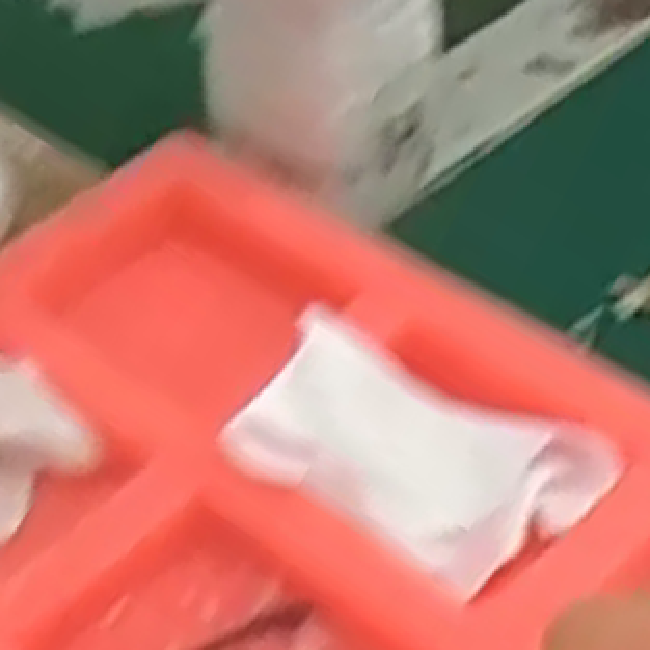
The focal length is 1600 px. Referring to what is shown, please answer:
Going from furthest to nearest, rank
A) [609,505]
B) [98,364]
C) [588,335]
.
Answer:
1. [588,335]
2. [98,364]
3. [609,505]

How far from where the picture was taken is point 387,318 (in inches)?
14.69

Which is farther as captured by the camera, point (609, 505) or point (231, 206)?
point (231, 206)

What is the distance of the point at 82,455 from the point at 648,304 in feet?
0.505

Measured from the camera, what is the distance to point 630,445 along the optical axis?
34.0 centimetres

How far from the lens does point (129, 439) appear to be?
35.4cm

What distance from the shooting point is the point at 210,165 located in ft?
1.351

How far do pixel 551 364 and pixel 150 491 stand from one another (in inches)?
3.67

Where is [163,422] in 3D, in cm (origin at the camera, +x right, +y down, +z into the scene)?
(-3.6, 2.2, 35.6)

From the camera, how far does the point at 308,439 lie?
0.345 m

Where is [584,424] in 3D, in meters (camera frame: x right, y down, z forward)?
(0.056, 0.022, 0.347)

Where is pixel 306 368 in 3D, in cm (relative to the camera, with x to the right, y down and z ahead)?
(-0.4, 1.0, 35.5)

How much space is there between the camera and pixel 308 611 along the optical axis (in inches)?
12.80

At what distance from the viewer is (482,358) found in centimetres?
36.2

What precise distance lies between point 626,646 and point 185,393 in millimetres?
169

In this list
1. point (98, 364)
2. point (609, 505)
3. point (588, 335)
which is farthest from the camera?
point (588, 335)

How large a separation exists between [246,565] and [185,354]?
6.1 cm

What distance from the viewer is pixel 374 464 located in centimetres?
34.6

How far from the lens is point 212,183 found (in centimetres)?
40.7

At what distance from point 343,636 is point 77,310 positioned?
11.1 cm

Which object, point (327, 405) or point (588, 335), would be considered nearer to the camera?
point (327, 405)

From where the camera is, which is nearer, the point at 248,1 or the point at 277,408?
the point at 277,408
